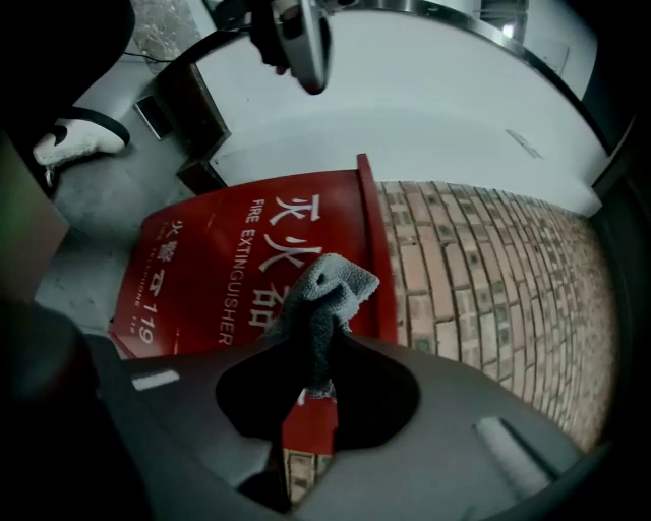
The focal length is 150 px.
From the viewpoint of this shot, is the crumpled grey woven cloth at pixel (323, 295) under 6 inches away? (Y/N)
Y
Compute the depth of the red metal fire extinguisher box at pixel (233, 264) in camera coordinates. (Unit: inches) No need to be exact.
~7 inches
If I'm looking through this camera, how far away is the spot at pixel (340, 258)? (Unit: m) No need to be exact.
~0.12 meters
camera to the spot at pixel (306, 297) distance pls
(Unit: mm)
~102 millimeters
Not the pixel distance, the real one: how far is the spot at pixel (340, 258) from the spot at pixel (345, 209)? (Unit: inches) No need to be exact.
~3 inches
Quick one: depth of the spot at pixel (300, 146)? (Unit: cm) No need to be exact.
~37 centimeters
